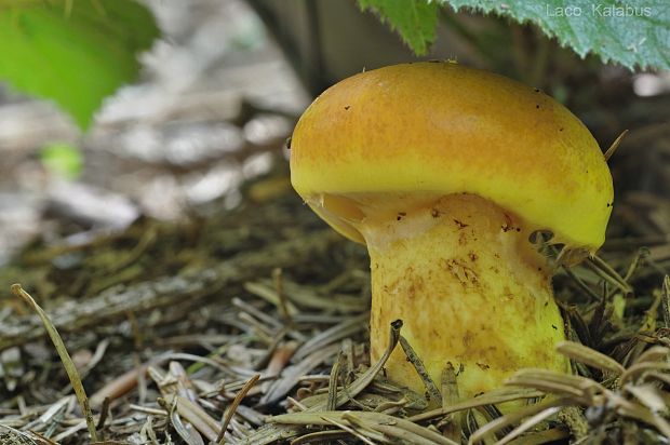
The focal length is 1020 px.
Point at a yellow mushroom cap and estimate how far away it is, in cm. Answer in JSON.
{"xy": [451, 148], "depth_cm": 12.8}
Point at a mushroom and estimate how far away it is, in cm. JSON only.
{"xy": [453, 211], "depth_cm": 13.9}
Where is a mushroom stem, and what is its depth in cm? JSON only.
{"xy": [460, 294], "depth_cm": 13.9}
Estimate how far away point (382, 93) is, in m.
0.132
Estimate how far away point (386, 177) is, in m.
0.131
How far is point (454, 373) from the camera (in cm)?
13.7
